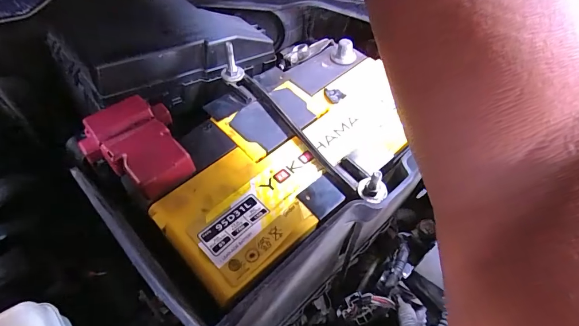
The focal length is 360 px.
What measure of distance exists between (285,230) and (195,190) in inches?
3.46

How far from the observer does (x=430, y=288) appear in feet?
0.96

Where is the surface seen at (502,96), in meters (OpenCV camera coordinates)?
(0.068, -0.021, 0.114)

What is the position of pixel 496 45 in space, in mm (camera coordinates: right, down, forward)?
(66, -37, 113)

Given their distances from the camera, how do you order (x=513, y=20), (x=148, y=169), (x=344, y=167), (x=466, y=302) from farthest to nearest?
1. (x=344, y=167)
2. (x=148, y=169)
3. (x=466, y=302)
4. (x=513, y=20)

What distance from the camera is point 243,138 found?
348 mm

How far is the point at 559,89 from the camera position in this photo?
4.22 inches

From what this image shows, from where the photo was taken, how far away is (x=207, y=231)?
290mm

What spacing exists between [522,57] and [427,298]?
25.4cm

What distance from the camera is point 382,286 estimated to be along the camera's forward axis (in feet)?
1.33

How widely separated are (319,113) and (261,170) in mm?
93

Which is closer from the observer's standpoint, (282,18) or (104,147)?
(104,147)

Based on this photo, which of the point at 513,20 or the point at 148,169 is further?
the point at 148,169

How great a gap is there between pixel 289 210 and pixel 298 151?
0.06 meters

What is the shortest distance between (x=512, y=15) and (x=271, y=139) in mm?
256

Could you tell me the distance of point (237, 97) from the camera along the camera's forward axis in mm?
378

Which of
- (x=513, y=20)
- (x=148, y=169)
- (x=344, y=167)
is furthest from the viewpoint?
(x=344, y=167)

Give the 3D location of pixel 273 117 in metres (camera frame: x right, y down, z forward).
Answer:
(-0.016, -0.047, 0.366)

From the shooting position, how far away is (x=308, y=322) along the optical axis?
482 millimetres

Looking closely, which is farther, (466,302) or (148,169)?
(148,169)

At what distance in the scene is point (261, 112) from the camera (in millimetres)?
369

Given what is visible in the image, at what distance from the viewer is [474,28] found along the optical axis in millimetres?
116

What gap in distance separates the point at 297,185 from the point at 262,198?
3.4 cm
